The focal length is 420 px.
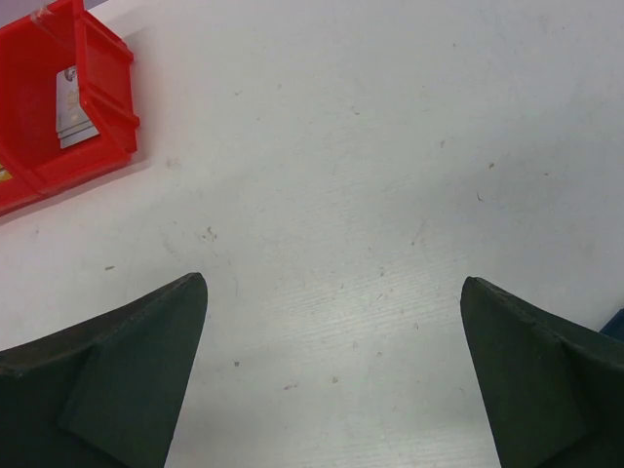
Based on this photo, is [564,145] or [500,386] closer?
[500,386]

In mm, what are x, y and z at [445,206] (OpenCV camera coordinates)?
(112, -23, 348)

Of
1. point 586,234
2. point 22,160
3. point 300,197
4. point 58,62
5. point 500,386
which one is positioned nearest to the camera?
point 500,386

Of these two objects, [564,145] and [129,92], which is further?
[129,92]

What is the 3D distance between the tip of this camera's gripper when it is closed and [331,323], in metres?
0.222

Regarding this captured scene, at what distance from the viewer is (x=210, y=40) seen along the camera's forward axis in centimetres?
48.0

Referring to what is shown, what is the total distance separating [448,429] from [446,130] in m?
0.244

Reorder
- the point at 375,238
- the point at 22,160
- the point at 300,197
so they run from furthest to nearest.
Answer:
1. the point at 22,160
2. the point at 300,197
3. the point at 375,238

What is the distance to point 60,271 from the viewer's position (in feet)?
1.603

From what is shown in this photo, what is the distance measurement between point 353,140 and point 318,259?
0.376 ft

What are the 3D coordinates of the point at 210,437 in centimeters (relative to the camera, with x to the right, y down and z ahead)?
(-9.0, 18.1, 38.2)

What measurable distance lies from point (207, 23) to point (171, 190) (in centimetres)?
19.8

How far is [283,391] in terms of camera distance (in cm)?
36.6

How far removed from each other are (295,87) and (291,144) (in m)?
0.062

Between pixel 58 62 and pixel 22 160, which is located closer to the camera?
pixel 22 160

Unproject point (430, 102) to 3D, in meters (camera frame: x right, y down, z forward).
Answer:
(0.106, -0.117, 0.371)

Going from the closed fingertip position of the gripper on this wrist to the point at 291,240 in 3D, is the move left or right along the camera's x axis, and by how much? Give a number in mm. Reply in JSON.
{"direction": "left", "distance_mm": 26}

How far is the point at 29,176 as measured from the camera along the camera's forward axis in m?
0.466

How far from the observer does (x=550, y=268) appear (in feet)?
1.014

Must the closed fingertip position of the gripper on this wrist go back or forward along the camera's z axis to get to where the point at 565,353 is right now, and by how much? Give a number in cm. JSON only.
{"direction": "back", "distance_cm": 7.0}

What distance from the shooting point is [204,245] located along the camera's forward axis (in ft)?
1.400

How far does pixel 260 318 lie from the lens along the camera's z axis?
1.274 ft

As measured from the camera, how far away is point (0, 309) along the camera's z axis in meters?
0.510

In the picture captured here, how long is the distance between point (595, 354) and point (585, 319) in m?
0.267

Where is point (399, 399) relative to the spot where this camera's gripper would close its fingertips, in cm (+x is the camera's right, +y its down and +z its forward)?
(6.2, 11.3, 18.1)

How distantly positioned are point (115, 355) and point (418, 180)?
309 millimetres

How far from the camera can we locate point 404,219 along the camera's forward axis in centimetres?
35.9
